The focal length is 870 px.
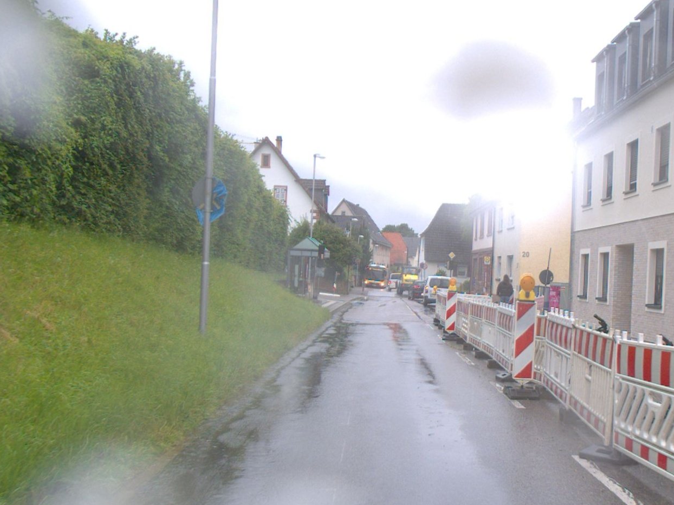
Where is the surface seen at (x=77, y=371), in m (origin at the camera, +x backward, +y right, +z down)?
(-8.55, -2.47, 1.09)

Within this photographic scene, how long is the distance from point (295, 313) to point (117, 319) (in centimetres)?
1559

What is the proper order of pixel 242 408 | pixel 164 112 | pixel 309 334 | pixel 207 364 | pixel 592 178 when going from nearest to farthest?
1. pixel 207 364
2. pixel 242 408
3. pixel 164 112
4. pixel 309 334
5. pixel 592 178

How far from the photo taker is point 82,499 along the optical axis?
5.73 m

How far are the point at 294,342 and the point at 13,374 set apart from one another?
13.1 m

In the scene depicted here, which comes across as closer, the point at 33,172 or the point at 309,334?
the point at 33,172

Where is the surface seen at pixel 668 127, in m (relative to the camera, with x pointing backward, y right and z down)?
(-20.97, 8.10, -2.93)

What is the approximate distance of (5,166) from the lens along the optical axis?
13.8m

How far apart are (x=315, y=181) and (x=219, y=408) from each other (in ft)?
212

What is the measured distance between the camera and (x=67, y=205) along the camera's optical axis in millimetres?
16816

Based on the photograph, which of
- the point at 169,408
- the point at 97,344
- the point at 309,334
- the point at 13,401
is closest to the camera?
the point at 13,401

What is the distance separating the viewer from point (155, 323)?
521 inches

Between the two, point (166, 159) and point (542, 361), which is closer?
point (542, 361)

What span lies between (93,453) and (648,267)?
17.9 meters

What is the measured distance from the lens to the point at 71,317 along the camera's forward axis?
34.9 feet

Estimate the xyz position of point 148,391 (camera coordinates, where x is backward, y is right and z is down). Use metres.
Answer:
(-8.67, -1.83, 1.30)

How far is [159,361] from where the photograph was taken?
418 inches

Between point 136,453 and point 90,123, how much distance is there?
36.4 ft

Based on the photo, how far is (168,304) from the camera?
15.7 metres

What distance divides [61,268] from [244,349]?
9.59ft

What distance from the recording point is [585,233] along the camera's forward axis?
28.4 metres

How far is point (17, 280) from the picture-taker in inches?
412

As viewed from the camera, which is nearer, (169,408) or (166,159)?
(169,408)
